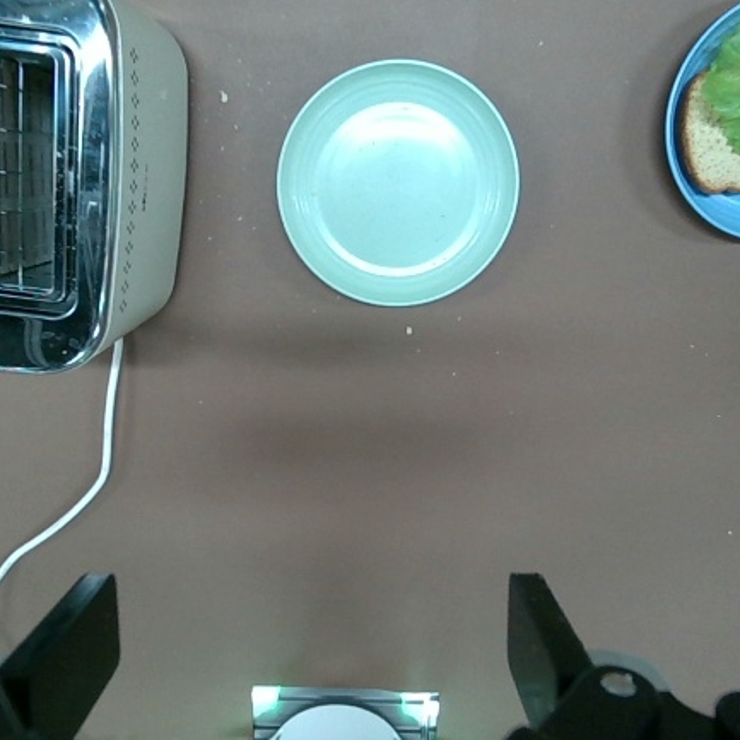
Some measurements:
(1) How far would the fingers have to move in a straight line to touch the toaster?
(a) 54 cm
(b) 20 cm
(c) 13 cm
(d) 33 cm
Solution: d
